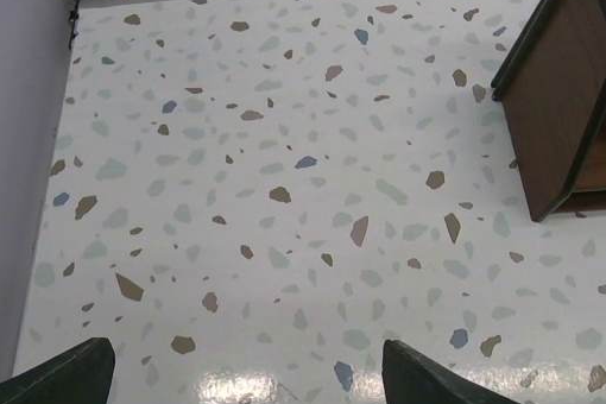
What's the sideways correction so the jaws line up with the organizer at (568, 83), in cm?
Right: 20.9 cm.

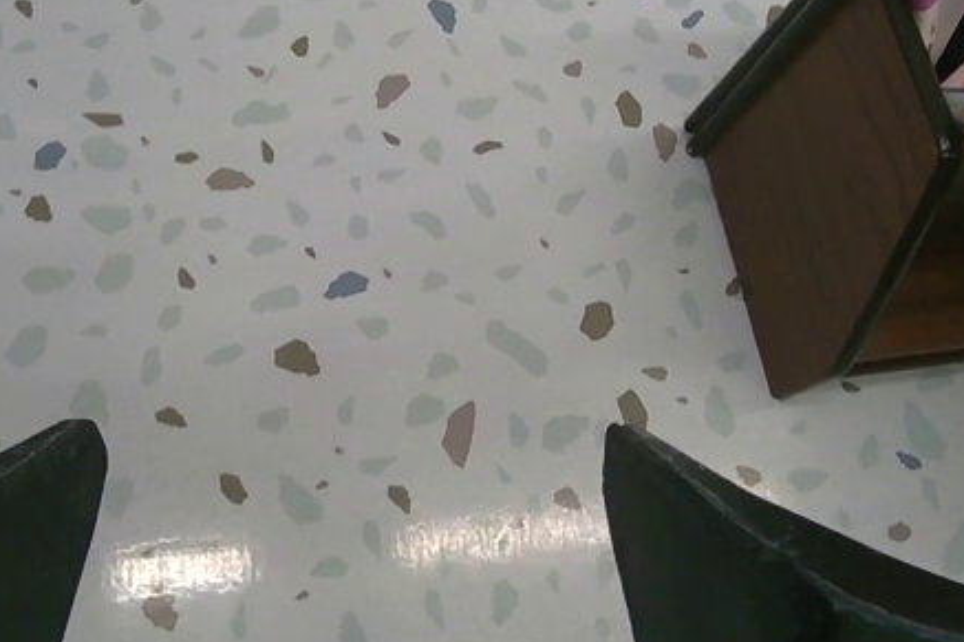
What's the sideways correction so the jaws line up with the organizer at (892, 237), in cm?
Right: 17.5 cm.

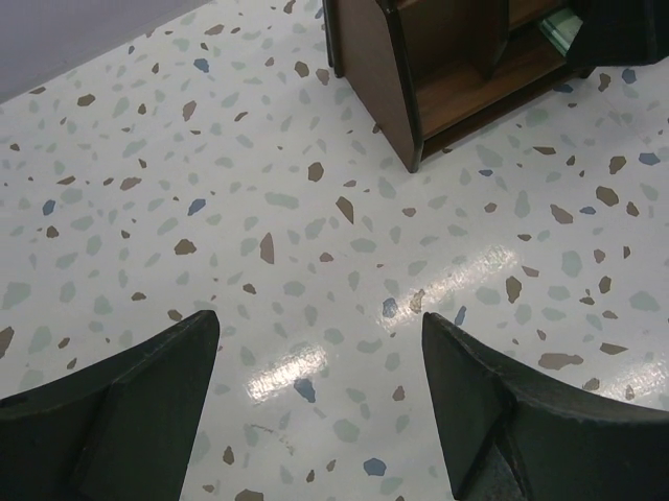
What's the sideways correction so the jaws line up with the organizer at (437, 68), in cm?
Right: 8.6 cm.

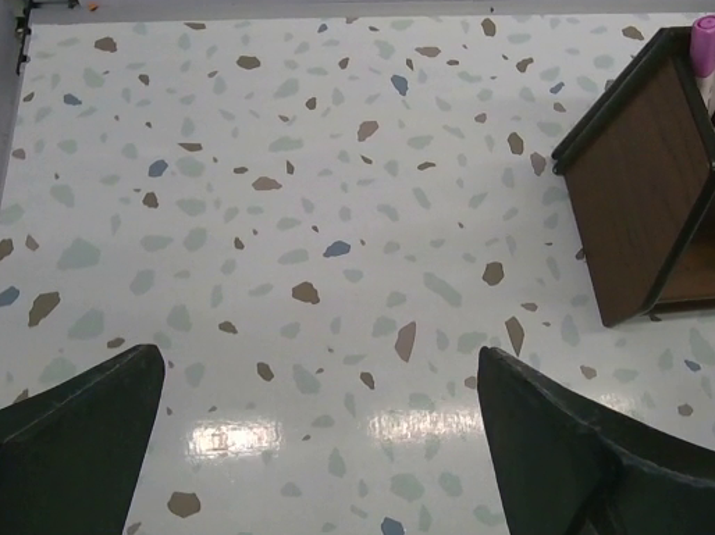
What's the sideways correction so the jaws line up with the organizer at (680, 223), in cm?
Right: 18.6 cm.

